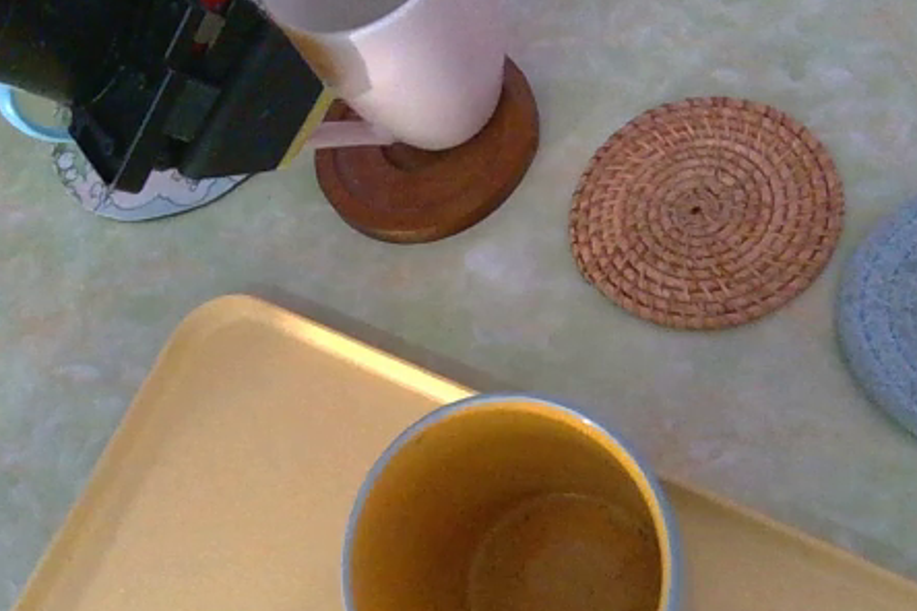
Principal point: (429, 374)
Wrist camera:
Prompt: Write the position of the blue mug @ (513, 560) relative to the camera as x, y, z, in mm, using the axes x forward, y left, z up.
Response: (301, -31, -69)

